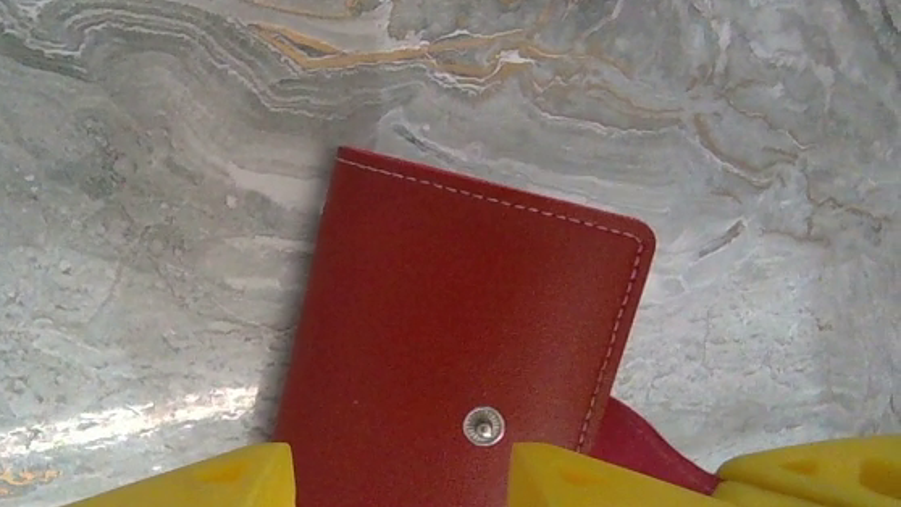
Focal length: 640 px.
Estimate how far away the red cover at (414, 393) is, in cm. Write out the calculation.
Real span ≈ 7.1 cm
Edges: (293, 362), (593, 439)
Apparent span = √((593 − 293)² + (439 − 362)²) = 310 px
Distance from the camera = focal length × real span / apparent span = 640 × 7.1 / 310 = 14.7 cm
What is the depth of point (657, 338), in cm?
22.5
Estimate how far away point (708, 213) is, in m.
0.222
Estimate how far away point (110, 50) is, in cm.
12.8
